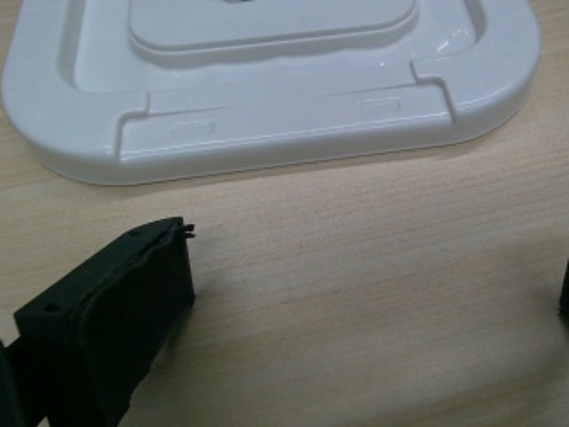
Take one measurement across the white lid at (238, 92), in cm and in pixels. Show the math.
Actual size ≈ 15.9 cm
Opposite edges: (2, 92), (523, 92)
Size in pixels = 523 - 2 = 521 px
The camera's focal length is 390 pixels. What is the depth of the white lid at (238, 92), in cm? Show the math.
Distance from the camera = focal length · actual size / size in pixels = 390 · 15.9 / 521 = 11.9 cm
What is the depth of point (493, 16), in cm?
12.9
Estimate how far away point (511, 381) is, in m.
0.09
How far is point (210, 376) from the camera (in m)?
0.09
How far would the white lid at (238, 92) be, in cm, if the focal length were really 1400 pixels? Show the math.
Distance from the camera = focal length · actual size / size in pixels = 1400 · 15.9 / 521 = 42.7 cm
